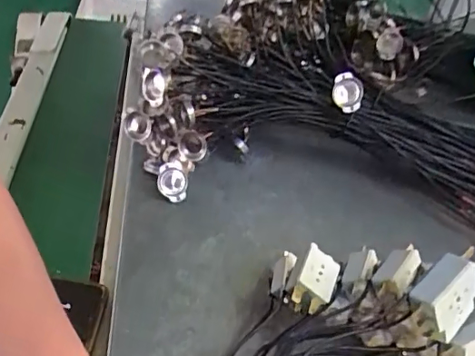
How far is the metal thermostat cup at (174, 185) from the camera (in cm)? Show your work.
Opposite edges: (172, 162), (172, 203)
Physical size: about 3.9 cm
Size in the image = 203 - 162 = 41 px
Focal length: about 520 px
Depth = focal length * physical size / size in the image = 520 * 3.9 / 41 = 49.5 cm
